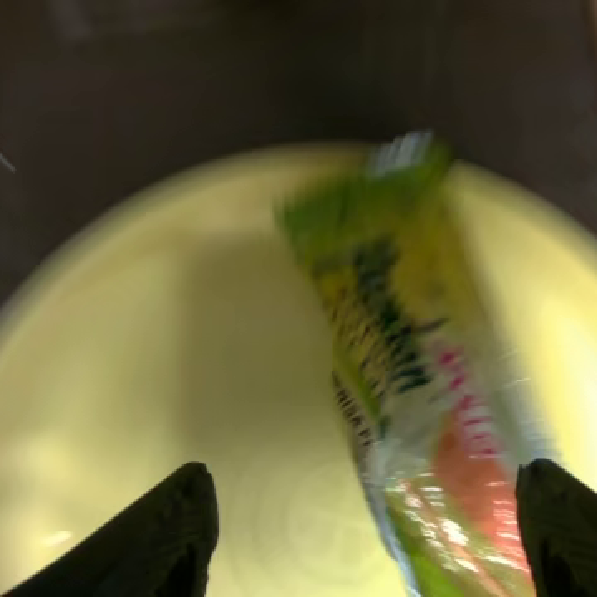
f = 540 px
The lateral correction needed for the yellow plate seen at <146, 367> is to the left.
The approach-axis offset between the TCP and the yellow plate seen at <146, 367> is thirty-eight millimetres.
